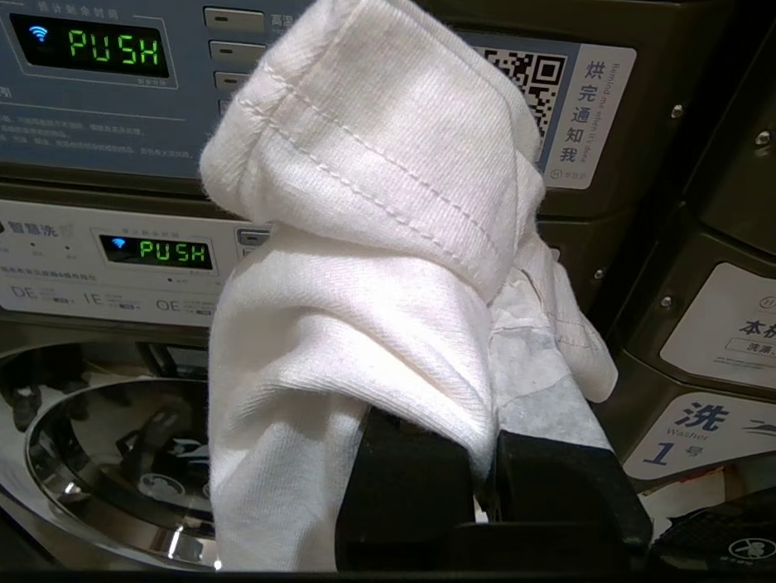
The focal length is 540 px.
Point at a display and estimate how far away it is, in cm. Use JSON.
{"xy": [113, 46], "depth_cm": 25.9}
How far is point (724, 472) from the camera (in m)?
0.512
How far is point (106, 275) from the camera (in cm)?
36.8
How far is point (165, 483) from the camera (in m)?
0.628
